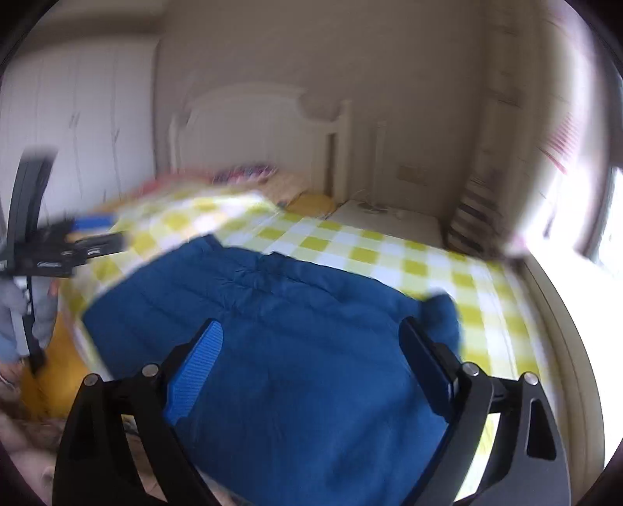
the spot at pixel (327, 241) observed depth (cm) = 56.7
sensor-to-spot at pixel (409, 71) distance (cm) = 87.8
the spot at pixel (397, 428) depth from viewpoint (cm) = 19.0
camera depth of the spot at pixel (440, 364) (cm) = 7.1
the spot at pixel (185, 354) camera distance (cm) = 7.7
the spot at pixel (386, 171) z-depth (cm) = 120.4
distance the spot at pixel (409, 71) to the spot at pixel (397, 428) (cm) = 139.3
depth at the spot at pixel (317, 382) (cm) = 23.9
